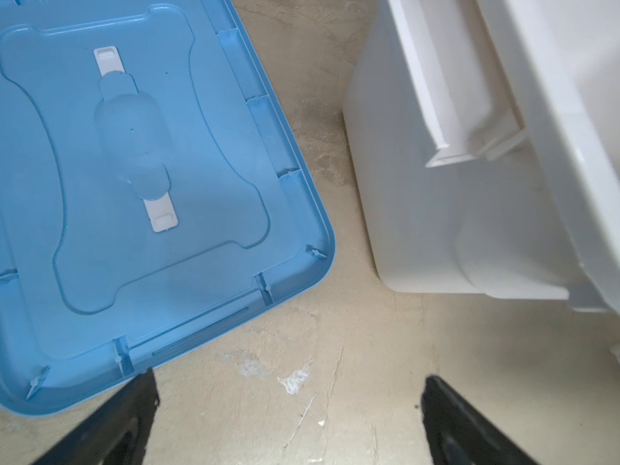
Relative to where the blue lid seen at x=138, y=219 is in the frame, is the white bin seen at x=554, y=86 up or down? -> up
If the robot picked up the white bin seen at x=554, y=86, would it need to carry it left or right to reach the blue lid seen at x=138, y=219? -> left
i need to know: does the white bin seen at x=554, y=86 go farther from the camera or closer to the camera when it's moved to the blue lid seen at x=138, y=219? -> farther
